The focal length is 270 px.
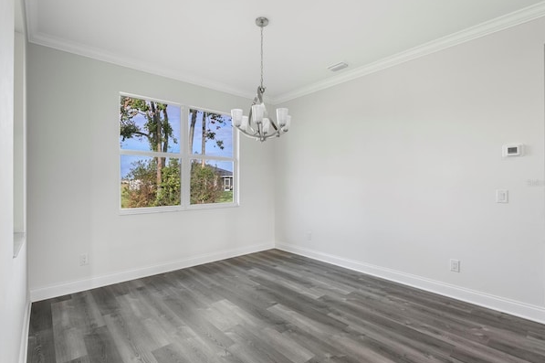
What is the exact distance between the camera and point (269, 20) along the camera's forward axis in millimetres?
2670

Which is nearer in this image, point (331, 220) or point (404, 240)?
point (404, 240)

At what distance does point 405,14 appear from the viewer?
8.54 ft

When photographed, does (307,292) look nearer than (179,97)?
Yes

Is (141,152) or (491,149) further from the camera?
(141,152)

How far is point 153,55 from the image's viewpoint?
335cm

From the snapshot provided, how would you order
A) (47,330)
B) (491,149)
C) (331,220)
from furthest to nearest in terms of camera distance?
(331,220), (491,149), (47,330)

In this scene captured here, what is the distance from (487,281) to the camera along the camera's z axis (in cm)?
281

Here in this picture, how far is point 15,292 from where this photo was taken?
1490mm

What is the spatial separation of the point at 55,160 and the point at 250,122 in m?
2.18

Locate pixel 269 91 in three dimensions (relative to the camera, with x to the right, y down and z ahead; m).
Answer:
(-0.05, -1.56, 4.80)

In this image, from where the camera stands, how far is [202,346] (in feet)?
6.89

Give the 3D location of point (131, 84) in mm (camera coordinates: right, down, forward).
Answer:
(-1829, -1249, 3511)

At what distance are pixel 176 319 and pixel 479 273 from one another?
3.05 meters

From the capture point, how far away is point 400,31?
2.90m

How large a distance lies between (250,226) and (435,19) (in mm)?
3717

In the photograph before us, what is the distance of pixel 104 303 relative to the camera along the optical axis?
280cm

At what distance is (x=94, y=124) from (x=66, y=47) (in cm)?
86

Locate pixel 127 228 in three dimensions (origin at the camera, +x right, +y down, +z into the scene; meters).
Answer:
(-1.85, 0.59, 3.45)

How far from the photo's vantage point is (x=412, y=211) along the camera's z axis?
3346 mm

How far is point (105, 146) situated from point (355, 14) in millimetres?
3120

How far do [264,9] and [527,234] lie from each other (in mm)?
3205

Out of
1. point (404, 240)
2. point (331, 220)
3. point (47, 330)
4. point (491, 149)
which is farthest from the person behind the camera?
point (331, 220)
